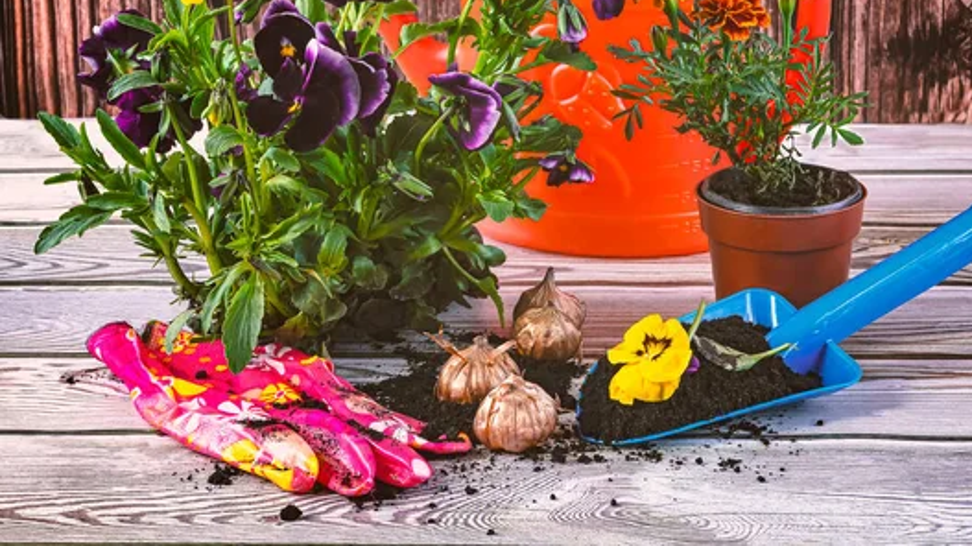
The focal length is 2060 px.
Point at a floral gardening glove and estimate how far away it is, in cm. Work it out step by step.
Position in the image: (294, 408)
Edge pixels: (102, 331), (467, 449)
Size in pixels = sqrt((467 - 102)**2 + (449 - 331)**2) = 384 px
Actual size ~ 21.3 cm
Distance from the camera = focal length * actual size / size in pixels = 2060 * 21.3 / 384 = 114.3 cm
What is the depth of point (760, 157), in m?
1.300
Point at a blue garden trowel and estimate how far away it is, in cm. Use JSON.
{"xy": [869, 297], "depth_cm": 121.4}
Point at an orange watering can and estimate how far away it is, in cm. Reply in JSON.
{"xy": [587, 98], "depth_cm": 139.3}
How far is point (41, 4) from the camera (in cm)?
182.6
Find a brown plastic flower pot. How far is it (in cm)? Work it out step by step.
Position in the image: (781, 244)
Edge pixels: (709, 244), (851, 244)
Size in pixels = 851 - 709 = 142 px
Actual size ~ 8.8 cm
Distance from the camera = focal length * actual size / size in pixels = 2060 * 8.8 / 142 = 127.7 cm
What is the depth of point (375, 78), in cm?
110.7
